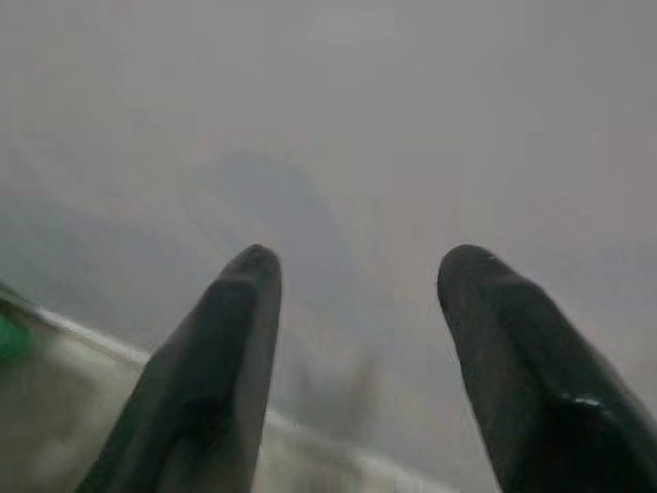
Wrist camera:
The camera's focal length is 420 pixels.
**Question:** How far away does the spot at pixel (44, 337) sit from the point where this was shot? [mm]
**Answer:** 921mm.

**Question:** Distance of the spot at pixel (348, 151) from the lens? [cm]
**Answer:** 18cm.

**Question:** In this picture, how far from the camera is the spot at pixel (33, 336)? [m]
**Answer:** 0.92m.

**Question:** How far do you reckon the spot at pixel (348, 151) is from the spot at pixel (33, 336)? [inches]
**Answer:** 40in.

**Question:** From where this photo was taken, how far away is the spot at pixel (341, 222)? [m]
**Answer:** 0.22m.

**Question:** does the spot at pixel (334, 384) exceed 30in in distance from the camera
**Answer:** No.

